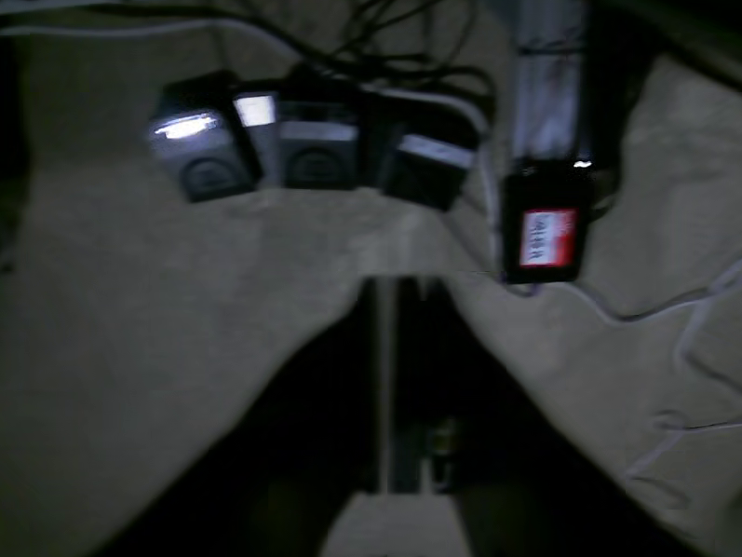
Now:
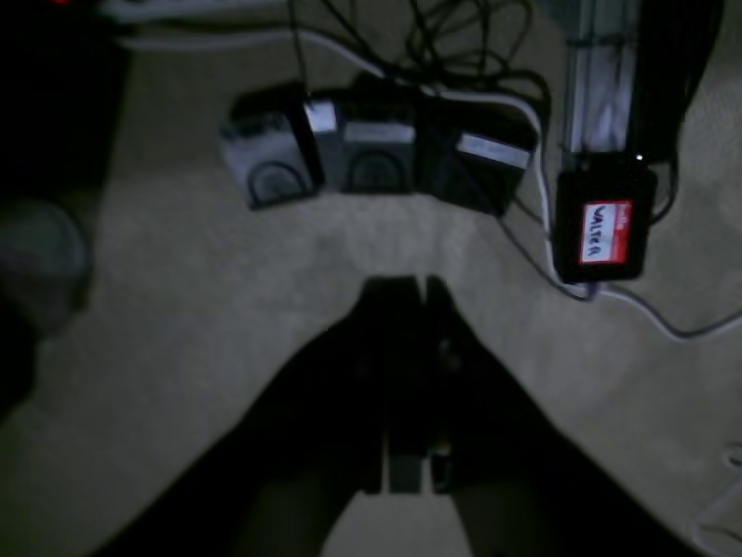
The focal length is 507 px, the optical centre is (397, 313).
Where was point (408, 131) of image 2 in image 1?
[348, 130]
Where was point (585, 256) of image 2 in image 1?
[526, 260]
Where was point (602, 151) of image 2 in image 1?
[545, 158]
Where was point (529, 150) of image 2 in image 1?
[473, 150]
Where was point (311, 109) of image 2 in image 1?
[243, 104]
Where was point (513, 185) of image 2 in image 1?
[458, 182]
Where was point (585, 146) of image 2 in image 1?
[528, 151]
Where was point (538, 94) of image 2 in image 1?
[483, 90]
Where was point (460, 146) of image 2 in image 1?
[402, 147]
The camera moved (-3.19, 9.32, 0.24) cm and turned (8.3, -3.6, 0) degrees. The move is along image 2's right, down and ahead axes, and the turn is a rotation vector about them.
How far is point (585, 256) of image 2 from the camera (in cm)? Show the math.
Match in image 1: (526, 260)
Lens distortion: small
Without the rotation = (526, 260) rotated by (-8.3, 3.6, 0) degrees = (560, 333)
Parallax in y = 333 - 256 = 77 px
Pixels from centre = 333 - 313 = 20 px
Depth = (focal length * move down - pixels from centre * move ahead) / parallax = (507 * 9.32 - 20 * 0.24) / 77 = (4725.24 - 4.8) / 77 = 4720.44 / 77 = 61.3 cm
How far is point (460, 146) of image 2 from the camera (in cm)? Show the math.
Match in image 1: (402, 147)
Lens distortion: small
Without the rotation = (402, 147) rotated by (-8.3, 3.6, 0) degrees = (433, 225)
Parallax in y = 225 - 146 = 79 px
Pixels from centre = 225 - 313 = -88 px
Depth = (focal length * move down - pixels from centre * move ahead) / parallax = (507 * 9.32 - (-88) * 0.24) / 79 = (4725.24 - (-21.12)) / 79 = 4746.36 / 79 = 60.1 cm
